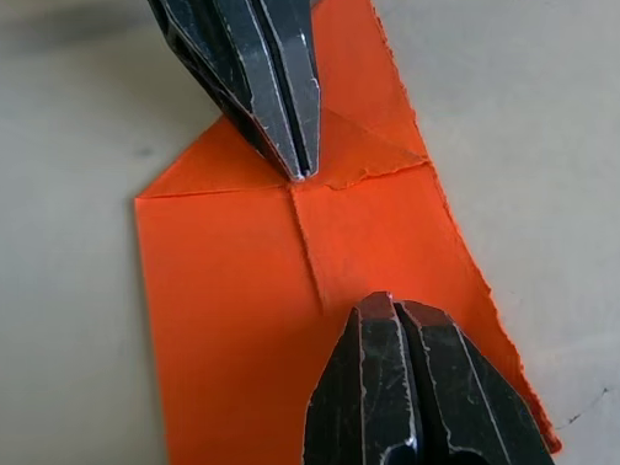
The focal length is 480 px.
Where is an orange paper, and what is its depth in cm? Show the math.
Pixel: (260, 262)
Edge pixels: (152, 336), (448, 210)
Size in the image = √((448 − 152)² + (336 − 210)²) = 322 px
Physical size ≈ 7.2 cm
Distance from the camera = focal length × physical size ÷ size in the image = 480 × 7.2 ÷ 322 = 10.7 cm
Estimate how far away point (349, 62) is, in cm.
13.4
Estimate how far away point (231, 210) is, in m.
0.113
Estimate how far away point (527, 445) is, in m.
0.060
